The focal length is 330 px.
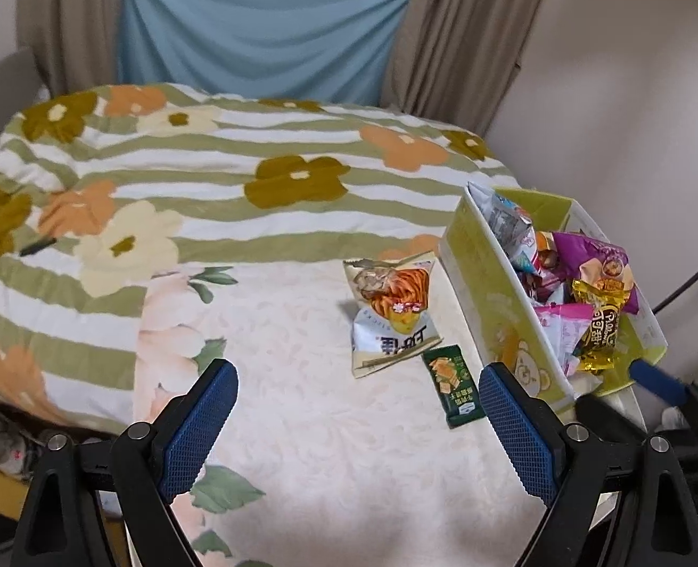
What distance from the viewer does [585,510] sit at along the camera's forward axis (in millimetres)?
45

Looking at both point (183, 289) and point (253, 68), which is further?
point (253, 68)

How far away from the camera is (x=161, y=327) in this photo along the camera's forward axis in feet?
1.06

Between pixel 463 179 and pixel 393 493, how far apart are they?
3.173ft

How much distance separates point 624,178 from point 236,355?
1.17 meters

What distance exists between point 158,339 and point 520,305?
38.9 cm

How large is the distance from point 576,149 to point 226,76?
148.4cm

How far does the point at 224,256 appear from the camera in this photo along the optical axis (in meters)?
0.63

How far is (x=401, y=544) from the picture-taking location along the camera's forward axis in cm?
23.7

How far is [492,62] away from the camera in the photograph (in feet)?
3.81

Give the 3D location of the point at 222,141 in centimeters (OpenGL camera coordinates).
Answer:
(-36.8, 40.6, -83.6)

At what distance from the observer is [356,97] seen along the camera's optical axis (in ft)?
4.60

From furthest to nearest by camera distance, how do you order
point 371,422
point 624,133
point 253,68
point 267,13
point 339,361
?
point 253,68 > point 267,13 > point 624,133 > point 339,361 > point 371,422

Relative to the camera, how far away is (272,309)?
37.6 cm

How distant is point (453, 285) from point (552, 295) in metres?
0.15

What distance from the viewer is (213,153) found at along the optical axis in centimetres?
80.2

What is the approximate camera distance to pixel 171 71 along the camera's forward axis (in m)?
1.09

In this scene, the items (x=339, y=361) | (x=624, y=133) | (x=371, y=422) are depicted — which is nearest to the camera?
(x=371, y=422)

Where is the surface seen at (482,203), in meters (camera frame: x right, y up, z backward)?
(0.166, 0.101, -0.381)

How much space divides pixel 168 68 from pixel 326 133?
89.4 centimetres

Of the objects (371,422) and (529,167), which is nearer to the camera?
(371,422)

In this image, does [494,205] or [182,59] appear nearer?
[494,205]

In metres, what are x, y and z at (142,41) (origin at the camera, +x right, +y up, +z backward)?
(-0.912, 1.035, -0.914)
